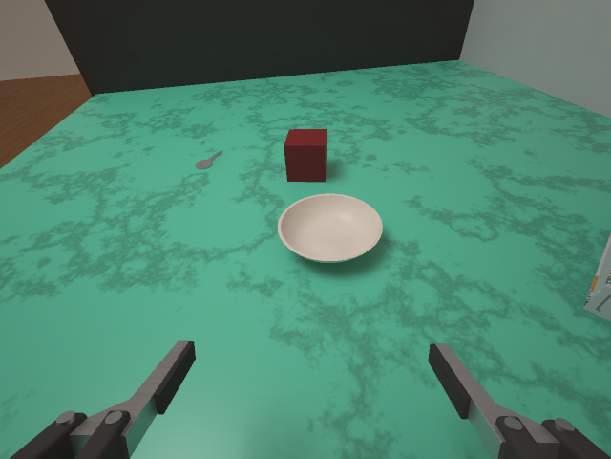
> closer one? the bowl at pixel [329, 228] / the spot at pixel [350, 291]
The spot at pixel [350, 291] is the nearer one.
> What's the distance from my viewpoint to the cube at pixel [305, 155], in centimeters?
Somewhere near 36.2 cm.
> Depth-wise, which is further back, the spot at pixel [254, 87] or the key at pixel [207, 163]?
Farther: the spot at pixel [254, 87]
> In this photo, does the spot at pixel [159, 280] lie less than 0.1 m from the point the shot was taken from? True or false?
False.
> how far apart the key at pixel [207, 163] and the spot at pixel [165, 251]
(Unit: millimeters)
My estimate is 178 mm.
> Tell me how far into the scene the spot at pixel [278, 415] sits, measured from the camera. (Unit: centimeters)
About 18.3 cm.
